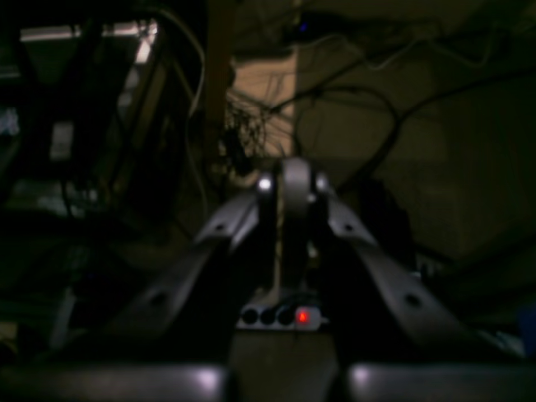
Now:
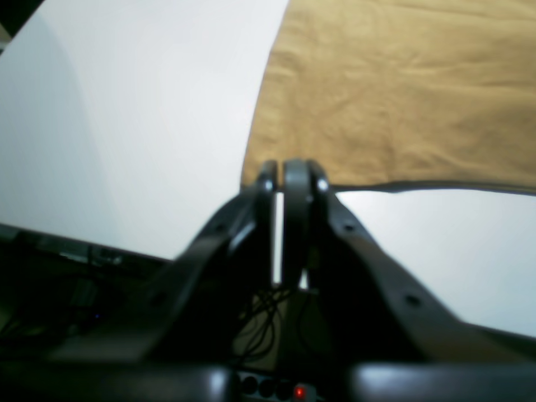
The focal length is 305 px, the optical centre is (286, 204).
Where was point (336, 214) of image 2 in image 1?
on the gripper
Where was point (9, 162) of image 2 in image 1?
out of view
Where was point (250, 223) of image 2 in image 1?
on the gripper
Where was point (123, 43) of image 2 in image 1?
out of view
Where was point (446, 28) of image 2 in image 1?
out of view
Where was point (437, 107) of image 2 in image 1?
out of view
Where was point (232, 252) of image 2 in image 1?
on the gripper
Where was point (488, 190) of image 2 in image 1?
out of view
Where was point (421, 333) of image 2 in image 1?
on the gripper
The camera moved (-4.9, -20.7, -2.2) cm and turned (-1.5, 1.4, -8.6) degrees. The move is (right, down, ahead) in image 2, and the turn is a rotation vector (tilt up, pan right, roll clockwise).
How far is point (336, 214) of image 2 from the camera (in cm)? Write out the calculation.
In image 1: it moves with the camera, so can't triangulate
Depth by eye ~ 9.2 cm
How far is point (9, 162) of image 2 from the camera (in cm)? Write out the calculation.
In image 1: out of view, so can't triangulate
Depth by eye ~ 22.2 cm
